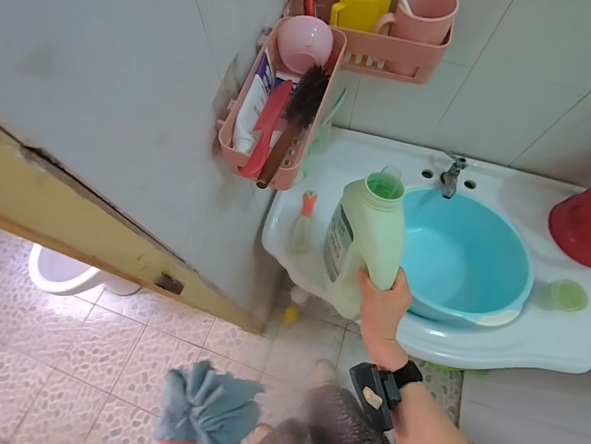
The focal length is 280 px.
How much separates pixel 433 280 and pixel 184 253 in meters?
0.615

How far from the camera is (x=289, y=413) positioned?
1.236 m

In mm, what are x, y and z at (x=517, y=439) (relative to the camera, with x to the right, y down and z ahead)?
(721, 708, 914)

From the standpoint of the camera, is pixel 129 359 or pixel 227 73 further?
pixel 129 359

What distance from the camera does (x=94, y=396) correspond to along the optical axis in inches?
49.14

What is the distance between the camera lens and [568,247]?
2.047 ft

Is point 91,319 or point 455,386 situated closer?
point 455,386

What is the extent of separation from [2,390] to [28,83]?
1.773m

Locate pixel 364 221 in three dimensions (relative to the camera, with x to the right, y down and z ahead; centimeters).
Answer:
(9.6, 0.0, 39.2)

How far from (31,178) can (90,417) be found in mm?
1532

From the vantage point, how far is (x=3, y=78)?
158 millimetres

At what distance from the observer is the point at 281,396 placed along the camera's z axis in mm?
1256

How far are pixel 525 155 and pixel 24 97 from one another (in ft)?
2.798

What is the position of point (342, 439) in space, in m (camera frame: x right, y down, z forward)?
(0.090, 0.417, 0.538)

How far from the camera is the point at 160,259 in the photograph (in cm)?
35.9

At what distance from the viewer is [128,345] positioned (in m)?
1.321

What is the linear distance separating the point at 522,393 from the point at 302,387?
813mm

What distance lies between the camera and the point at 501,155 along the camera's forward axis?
0.687 metres

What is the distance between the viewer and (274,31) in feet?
1.421

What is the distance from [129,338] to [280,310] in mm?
734

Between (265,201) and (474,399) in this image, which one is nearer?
(265,201)

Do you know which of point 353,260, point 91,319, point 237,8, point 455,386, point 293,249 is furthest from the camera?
point 91,319

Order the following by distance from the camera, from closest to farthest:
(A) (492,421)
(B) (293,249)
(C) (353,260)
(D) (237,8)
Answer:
(D) (237,8) → (C) (353,260) → (B) (293,249) → (A) (492,421)
